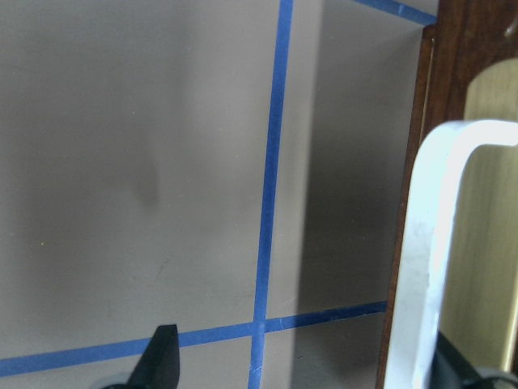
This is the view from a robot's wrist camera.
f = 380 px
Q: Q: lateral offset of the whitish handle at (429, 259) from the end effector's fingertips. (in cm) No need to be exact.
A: 4 cm right
